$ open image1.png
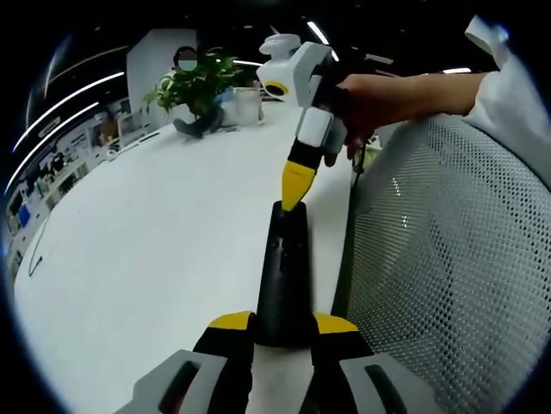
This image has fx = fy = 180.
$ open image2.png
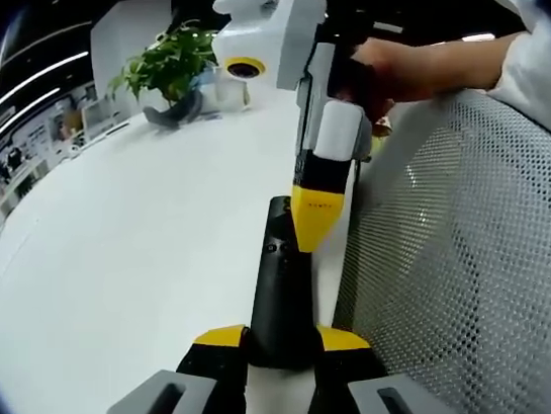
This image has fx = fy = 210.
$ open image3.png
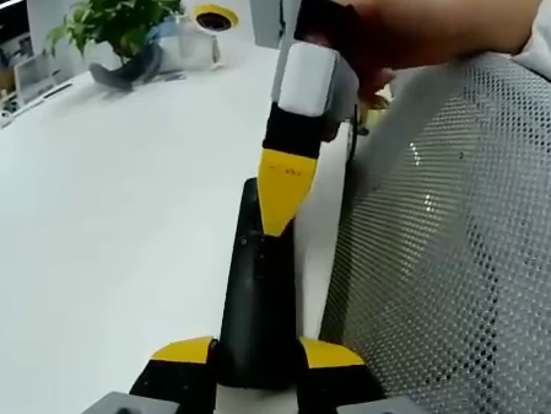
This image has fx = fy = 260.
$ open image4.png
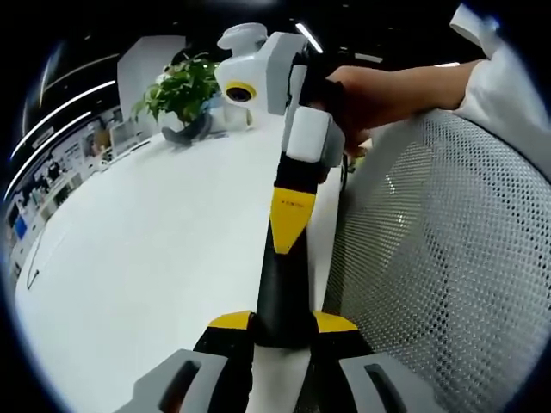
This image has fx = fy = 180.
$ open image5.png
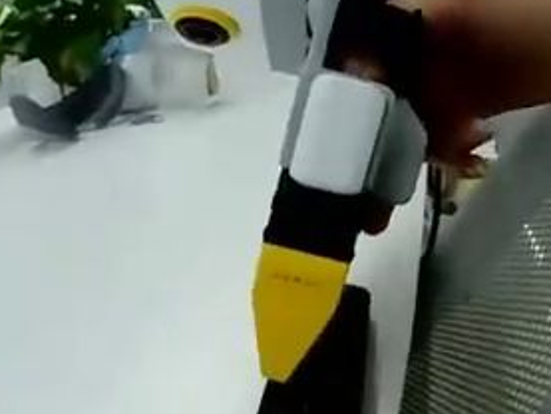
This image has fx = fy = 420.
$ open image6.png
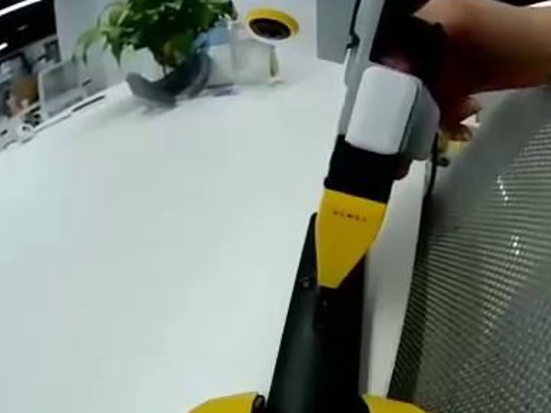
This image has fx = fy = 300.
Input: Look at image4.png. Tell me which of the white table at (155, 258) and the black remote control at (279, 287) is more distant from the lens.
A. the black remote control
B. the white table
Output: B. the white table
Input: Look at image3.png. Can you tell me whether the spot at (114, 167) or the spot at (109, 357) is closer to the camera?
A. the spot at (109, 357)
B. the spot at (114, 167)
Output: A. the spot at (109, 357)
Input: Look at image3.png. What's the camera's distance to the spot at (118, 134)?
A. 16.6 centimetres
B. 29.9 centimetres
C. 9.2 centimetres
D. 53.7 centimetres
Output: B. 29.9 centimetres
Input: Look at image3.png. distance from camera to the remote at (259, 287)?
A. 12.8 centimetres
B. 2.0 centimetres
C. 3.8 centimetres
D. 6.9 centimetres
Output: A. 12.8 centimetres
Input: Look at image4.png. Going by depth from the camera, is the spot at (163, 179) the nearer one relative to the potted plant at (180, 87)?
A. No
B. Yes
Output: B. Yes
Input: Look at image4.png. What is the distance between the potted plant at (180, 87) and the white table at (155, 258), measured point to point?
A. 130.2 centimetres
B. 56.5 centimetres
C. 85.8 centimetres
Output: B. 56.5 centimetres
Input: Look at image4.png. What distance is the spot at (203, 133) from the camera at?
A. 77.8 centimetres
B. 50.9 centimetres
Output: B. 50.9 centimetres
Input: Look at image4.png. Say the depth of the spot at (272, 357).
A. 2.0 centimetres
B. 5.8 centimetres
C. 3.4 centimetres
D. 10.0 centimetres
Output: D. 10.0 centimetres
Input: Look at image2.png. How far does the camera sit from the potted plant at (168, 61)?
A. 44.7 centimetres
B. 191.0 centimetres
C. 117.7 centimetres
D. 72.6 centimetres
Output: A. 44.7 centimetres
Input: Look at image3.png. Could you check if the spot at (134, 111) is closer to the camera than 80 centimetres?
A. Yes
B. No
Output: A. Yes
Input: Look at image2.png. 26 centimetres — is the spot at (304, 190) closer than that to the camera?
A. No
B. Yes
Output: B. Yes
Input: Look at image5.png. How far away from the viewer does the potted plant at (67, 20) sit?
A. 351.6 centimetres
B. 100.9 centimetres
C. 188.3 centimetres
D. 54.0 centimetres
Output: D. 54.0 centimetres
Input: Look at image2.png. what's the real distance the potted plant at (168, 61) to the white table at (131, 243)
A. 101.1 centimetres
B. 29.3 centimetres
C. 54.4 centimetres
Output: C. 54.4 centimetres
